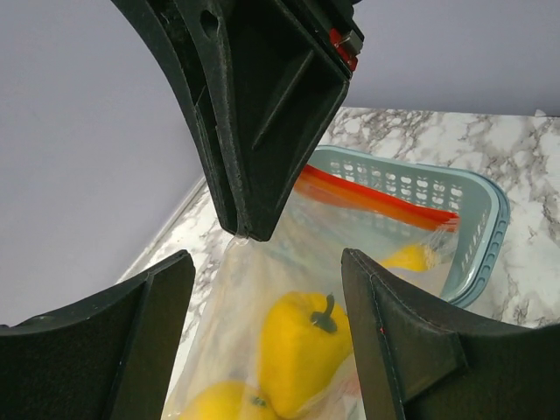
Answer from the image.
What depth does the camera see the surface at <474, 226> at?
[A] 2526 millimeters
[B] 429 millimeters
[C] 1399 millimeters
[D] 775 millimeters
B
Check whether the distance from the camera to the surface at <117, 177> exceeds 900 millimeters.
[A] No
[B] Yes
A
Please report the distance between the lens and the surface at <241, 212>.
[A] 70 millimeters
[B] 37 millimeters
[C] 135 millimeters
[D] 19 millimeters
C
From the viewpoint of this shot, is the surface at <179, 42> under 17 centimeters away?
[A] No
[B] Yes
B
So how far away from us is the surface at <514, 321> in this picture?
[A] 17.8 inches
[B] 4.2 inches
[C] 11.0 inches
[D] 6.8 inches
A
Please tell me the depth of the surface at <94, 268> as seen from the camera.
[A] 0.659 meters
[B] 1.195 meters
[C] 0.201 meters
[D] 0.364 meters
A
